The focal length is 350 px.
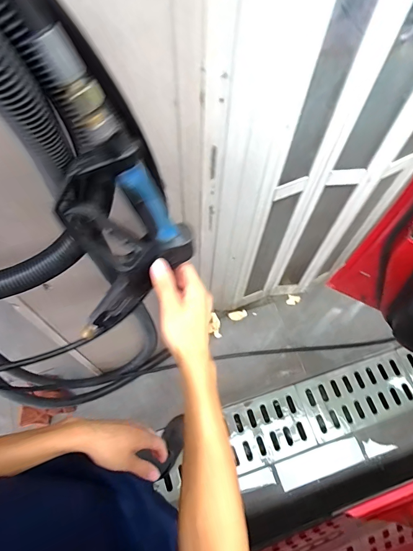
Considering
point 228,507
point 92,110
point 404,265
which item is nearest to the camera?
point 92,110

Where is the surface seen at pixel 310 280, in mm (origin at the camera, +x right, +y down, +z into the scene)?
(492, 23, 1626)

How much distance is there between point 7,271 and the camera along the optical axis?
477 millimetres

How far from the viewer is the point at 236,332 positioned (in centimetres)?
160.9

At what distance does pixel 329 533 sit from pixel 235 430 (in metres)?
0.626

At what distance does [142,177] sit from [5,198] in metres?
0.302

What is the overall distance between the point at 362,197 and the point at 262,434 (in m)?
0.994

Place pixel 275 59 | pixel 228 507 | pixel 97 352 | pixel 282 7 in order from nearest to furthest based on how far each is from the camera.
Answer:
pixel 228 507, pixel 282 7, pixel 275 59, pixel 97 352

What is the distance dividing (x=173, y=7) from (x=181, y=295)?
1.052 ft

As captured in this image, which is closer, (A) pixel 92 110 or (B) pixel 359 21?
(A) pixel 92 110

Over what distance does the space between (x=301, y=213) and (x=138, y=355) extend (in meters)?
0.825

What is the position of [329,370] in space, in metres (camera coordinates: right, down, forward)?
(0.552, 0.424, 1.531)

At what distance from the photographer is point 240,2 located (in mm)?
528

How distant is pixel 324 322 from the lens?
2.675m

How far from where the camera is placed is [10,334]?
59.30 inches

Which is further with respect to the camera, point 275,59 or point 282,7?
point 275,59

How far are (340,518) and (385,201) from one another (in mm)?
980

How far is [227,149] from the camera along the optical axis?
0.765m

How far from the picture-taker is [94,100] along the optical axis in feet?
0.963

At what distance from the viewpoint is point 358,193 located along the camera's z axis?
1.049 m

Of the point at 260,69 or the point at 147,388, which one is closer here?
the point at 260,69

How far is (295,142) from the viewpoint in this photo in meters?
0.817

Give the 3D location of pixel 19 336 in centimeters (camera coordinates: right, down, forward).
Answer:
(-81.8, 26.9, 152.8)
